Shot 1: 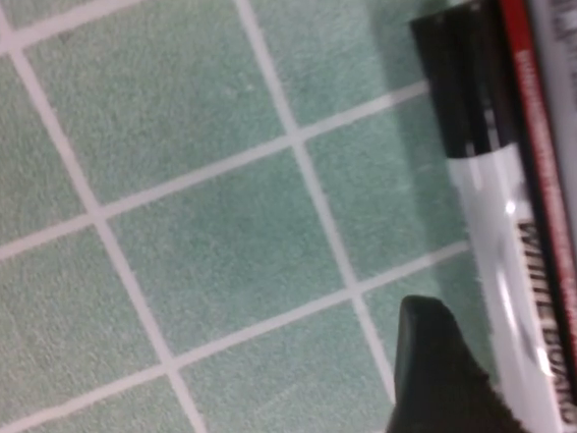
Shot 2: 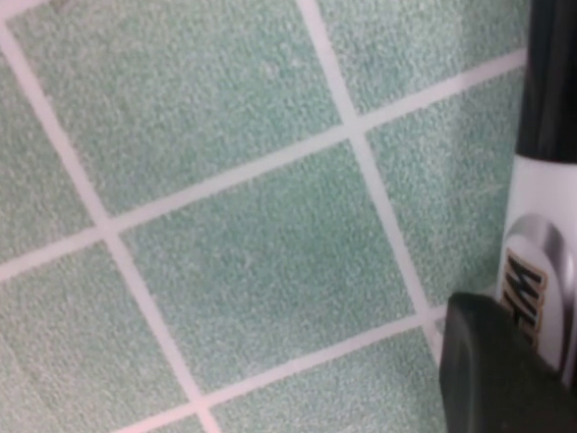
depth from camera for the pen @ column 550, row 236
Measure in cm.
9.4 cm
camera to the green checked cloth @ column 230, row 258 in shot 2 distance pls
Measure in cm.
10.8 cm
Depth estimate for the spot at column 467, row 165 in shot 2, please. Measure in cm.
10.5 cm
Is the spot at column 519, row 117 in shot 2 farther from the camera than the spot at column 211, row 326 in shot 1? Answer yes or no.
no
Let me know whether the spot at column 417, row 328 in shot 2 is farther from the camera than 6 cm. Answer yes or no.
yes
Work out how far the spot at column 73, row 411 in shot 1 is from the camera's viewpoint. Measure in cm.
14.0 cm
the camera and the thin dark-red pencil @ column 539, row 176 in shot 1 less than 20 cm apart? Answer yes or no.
yes
